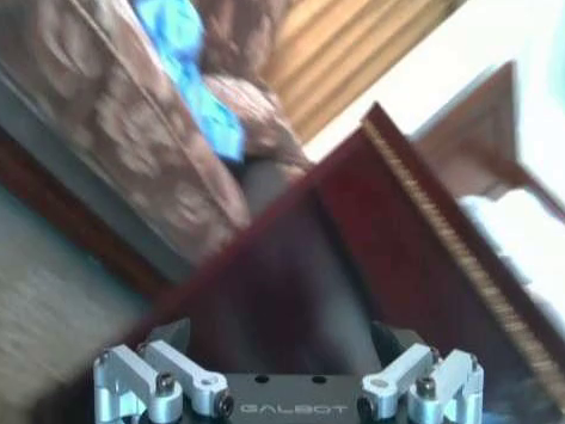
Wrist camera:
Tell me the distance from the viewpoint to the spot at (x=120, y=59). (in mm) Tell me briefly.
From the lens, the spot at (x=120, y=59) is about 763mm away.
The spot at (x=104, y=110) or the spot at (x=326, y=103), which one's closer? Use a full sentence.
Looking at the spot at (x=326, y=103) and the spot at (x=104, y=110), what sits nearer the lens is the spot at (x=104, y=110).
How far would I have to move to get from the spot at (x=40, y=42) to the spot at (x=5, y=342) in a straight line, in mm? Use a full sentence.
The actual distance between the spot at (x=40, y=42) and the spot at (x=5, y=342) is close to 459mm.
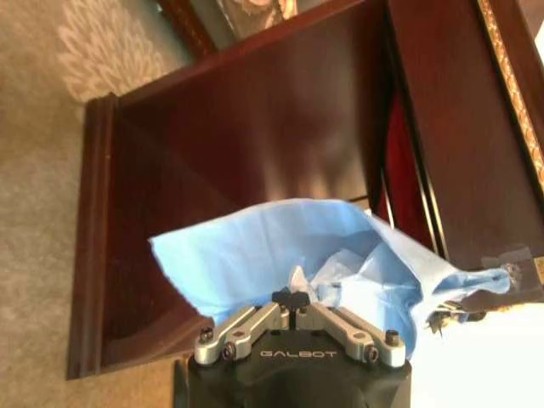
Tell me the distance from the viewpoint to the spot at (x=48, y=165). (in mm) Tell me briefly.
From the lens, the spot at (x=48, y=165) is about 527mm away.
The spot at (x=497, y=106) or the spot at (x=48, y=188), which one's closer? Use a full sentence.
Looking at the spot at (x=48, y=188) and the spot at (x=497, y=106), what sits nearer the lens is the spot at (x=497, y=106).
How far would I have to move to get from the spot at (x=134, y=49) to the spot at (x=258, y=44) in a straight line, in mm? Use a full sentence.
The actual distance between the spot at (x=134, y=49) and the spot at (x=258, y=44) is close to 474mm.
